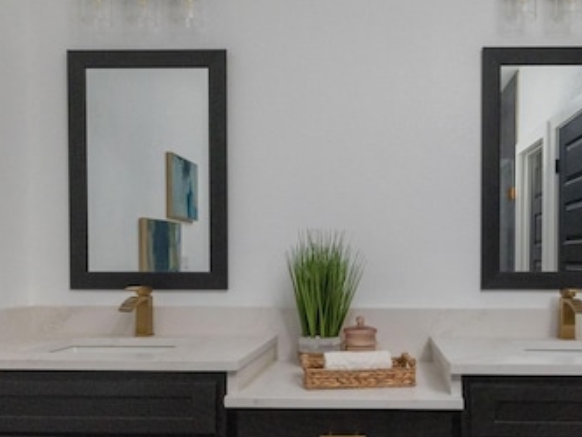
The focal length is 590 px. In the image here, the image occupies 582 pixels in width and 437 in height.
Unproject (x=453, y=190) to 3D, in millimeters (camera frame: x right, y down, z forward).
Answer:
(552, -95, 1962)

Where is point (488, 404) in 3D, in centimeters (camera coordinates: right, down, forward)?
(48, 45, 135)

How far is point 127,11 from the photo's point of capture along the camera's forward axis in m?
2.19

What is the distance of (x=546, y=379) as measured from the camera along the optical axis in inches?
52.4

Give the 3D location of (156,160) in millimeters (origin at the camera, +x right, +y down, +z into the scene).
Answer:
(-439, -187, 2107)

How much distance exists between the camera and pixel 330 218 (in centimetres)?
203

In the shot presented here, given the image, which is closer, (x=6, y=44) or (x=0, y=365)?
(x=0, y=365)

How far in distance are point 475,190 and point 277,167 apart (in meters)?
0.68

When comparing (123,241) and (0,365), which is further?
(123,241)

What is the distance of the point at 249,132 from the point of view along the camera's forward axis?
209cm

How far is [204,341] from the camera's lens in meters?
1.92

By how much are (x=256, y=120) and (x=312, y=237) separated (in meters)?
0.44

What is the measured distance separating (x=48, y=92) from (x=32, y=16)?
0.87 feet

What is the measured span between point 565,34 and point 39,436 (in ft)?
6.47

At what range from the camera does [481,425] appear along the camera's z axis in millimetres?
1344

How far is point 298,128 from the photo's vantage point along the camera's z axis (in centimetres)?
207

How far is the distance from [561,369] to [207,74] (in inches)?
57.9

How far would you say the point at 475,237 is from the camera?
6.36 ft

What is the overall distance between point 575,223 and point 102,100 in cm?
165

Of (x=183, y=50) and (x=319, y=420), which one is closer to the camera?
(x=319, y=420)

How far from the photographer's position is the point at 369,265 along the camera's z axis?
2.00 metres
